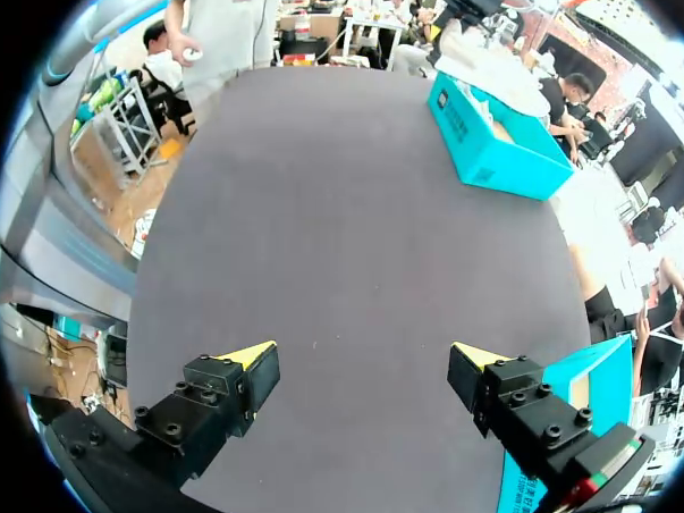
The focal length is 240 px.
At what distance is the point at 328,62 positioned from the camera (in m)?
1.672

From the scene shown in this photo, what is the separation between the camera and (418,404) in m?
0.276

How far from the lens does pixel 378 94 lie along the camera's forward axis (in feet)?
1.937

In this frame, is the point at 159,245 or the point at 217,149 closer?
the point at 159,245

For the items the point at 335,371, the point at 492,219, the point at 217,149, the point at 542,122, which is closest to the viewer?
the point at 335,371

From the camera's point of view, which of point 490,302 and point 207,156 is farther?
point 207,156

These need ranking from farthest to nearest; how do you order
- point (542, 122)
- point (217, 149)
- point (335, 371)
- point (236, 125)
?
point (542, 122), point (236, 125), point (217, 149), point (335, 371)

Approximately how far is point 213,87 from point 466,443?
1.212 m

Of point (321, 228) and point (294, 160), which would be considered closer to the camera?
point (321, 228)

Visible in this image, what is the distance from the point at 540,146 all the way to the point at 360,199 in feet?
1.845

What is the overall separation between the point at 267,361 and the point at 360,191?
0.368 metres

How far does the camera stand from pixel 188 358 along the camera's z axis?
28.0 cm

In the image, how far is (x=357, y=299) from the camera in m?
0.338

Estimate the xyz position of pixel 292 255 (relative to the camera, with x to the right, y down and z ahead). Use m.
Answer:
(-0.076, -0.001, 0.359)

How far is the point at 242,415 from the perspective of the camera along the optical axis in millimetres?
68

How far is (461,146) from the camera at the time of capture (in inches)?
17.39

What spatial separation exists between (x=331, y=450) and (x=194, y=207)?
0.462 metres

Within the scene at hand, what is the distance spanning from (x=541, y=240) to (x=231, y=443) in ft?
2.360

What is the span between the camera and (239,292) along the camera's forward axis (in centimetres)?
32.9

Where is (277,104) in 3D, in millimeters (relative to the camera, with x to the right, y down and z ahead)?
(-184, -406, 535)

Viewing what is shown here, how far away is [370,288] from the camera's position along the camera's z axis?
34.5 cm

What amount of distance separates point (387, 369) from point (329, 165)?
374mm

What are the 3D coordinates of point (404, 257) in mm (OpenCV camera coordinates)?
(99, 1, 370)
